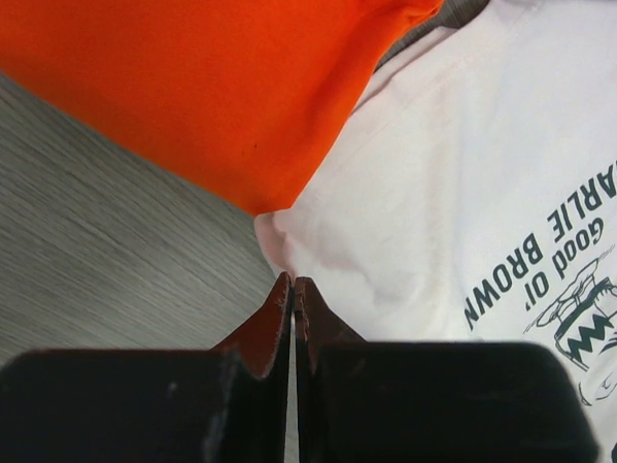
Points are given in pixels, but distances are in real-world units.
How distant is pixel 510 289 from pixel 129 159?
302 mm

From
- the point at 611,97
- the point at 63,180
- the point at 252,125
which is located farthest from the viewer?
the point at 611,97

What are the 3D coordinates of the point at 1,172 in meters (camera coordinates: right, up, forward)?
(-0.138, 0.026, 0.179)

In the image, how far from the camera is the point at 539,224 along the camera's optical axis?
0.325m

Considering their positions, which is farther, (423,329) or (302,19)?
(423,329)

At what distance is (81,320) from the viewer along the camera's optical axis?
0.695 ft

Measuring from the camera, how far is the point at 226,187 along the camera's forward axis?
0.182m

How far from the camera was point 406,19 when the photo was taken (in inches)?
6.97

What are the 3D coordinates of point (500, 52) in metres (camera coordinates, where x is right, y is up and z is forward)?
(0.123, 0.115, 0.260)

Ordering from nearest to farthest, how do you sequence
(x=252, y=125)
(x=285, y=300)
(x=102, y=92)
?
1. (x=285, y=300)
2. (x=102, y=92)
3. (x=252, y=125)

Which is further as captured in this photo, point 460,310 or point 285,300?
point 460,310

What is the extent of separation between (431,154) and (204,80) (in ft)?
0.538

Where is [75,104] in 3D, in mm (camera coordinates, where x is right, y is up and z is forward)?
(-83, 45, 143)

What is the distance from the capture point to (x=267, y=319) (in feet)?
0.323

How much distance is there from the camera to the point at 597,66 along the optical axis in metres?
0.296

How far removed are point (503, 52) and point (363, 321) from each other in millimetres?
201

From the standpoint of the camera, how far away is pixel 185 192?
214 mm

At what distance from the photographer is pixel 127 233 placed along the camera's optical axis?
8.19 inches

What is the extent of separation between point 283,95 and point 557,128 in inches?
9.34

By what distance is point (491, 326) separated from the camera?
0.340 m

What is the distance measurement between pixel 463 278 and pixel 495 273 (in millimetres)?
34

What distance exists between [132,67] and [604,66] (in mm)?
328

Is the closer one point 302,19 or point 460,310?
point 302,19
